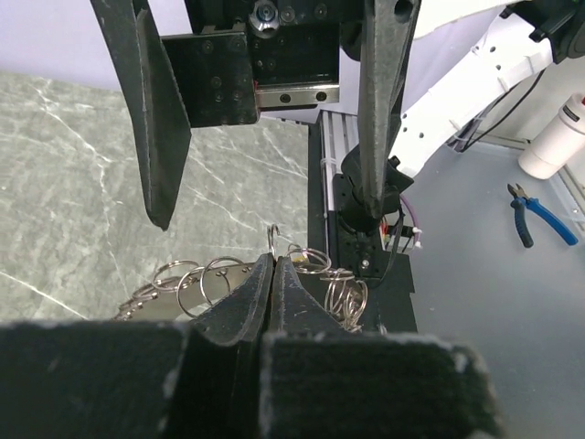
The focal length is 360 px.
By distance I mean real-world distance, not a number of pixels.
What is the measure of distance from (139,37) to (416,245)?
50.9 cm

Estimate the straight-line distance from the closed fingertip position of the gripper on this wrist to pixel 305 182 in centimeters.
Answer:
47.3

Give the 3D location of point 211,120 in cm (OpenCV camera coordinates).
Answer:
(-4.4, -5.6, 19.8)

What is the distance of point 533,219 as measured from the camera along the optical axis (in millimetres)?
669

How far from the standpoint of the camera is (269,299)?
0.333ft

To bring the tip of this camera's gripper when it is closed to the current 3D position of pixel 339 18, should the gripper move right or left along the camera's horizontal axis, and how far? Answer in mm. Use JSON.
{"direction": "right", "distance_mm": 28}

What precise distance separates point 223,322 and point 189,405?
1.64 inches

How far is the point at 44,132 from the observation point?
567mm

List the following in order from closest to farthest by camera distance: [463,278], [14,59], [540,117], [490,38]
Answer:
1. [490,38]
2. [463,278]
3. [14,59]
4. [540,117]

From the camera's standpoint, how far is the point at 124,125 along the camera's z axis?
2.009 ft

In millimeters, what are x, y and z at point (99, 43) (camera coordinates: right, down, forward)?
(-348, -323, 640)

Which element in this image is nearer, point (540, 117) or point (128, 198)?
point (128, 198)

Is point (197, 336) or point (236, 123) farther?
point (236, 123)

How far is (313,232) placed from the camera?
1.808ft

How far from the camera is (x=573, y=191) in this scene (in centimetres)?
75.8

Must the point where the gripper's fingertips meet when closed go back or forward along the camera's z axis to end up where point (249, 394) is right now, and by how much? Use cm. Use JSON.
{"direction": "back", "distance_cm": 9.1}

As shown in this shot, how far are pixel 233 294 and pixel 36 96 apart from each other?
0.708m

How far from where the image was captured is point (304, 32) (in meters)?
0.176

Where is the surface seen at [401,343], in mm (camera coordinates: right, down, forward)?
(10, 11, 33)

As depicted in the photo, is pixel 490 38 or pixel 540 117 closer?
pixel 490 38

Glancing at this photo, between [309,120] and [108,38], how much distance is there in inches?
25.26

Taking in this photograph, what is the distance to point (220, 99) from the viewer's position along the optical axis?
0.621 feet

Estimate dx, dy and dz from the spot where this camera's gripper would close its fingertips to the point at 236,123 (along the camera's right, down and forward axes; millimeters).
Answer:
(-25, -73, 50)

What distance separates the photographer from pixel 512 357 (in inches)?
19.00

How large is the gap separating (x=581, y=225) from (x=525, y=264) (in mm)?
214

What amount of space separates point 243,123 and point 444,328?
1.391ft

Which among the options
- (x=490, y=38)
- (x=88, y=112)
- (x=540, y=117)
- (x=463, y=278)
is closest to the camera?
(x=490, y=38)
